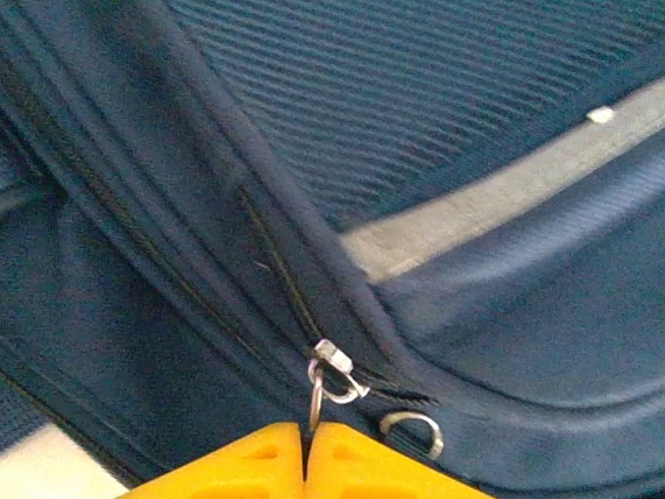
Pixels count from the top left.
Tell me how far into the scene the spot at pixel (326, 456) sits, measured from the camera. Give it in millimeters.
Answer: 78 mm, roughly.
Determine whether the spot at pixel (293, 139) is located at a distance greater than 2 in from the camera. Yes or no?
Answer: Yes
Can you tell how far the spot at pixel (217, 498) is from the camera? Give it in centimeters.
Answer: 7.0 cm or so.
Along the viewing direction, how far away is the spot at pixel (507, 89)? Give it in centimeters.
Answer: Approximately 11.4 cm.
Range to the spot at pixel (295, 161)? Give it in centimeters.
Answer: The depth is 9.9 cm.
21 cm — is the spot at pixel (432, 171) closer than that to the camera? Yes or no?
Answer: Yes
